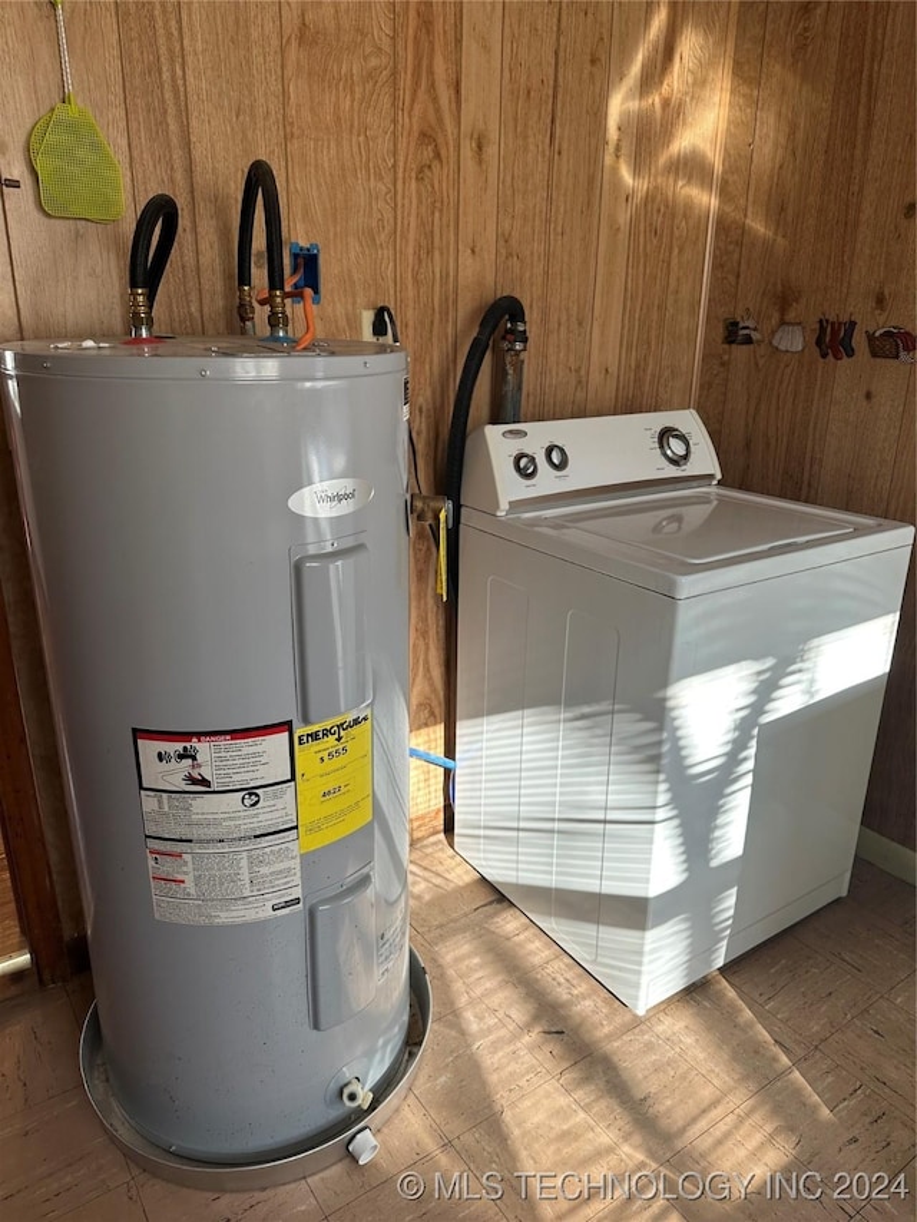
Has the metal drip pan under heater @ (270,1168) got more than 3 metres of space between it and the camera?
Options: No | Yes
=> No
From the camera's point of view, is the washer lid @ (707,526) more than 3.5 metres away?
Options: No | Yes
=> No
Tell me the distance between the camera and the washer control panel @ (585,459).
Options: 1.58 metres | 1.07 metres | 2.34 metres
=> 2.34 metres
